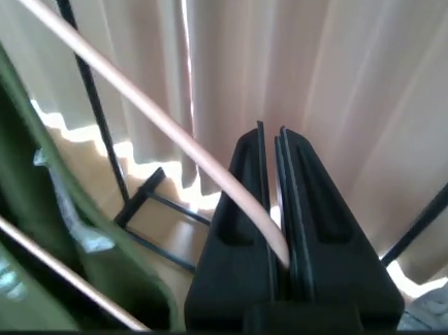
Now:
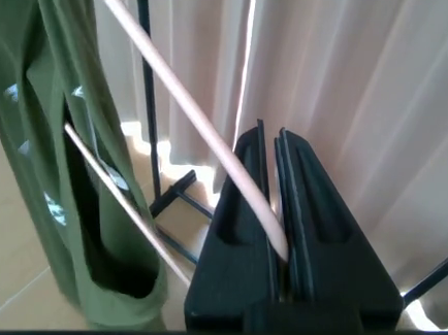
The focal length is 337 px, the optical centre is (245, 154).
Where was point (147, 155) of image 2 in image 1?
[107, 159]
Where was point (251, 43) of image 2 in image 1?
[190, 31]
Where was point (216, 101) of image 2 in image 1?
[168, 94]
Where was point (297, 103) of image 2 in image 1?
[249, 87]
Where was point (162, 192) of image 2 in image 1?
[131, 195]
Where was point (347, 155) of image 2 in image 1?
[307, 132]
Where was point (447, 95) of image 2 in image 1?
[393, 61]
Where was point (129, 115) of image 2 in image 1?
[83, 120]
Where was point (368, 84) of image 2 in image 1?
[315, 58]
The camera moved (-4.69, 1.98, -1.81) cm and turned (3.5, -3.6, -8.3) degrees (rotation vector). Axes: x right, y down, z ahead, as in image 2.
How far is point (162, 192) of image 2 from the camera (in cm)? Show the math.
Match in image 1: (131, 195)
Lens distortion: small
With the camera's turn undone = (131, 195) rotated by (-3.5, 3.6, 8.3) degrees = (147, 200)
Parallax in x = 147 − 162 = -15 px
Pixels from centre = 147 − 245 = -98 px
Depth = (focal length × move right − pixels from centre × move ahead) / parallax = (337 × (-4.69) − (-98) × (-1.81)) / (-15) = (-1580.53 − 177.38) / (-15) = -1757.91 / (-15) = 117.2 cm
